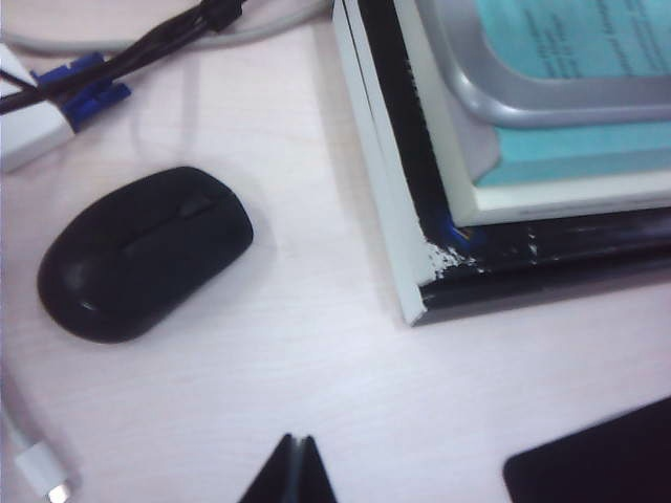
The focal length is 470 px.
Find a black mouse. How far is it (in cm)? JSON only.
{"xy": [148, 243], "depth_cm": 21.2}
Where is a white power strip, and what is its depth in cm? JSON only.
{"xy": [38, 128], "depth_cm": 23.6}
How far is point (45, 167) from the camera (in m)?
0.24
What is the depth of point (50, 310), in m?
0.20
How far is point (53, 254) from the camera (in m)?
0.21
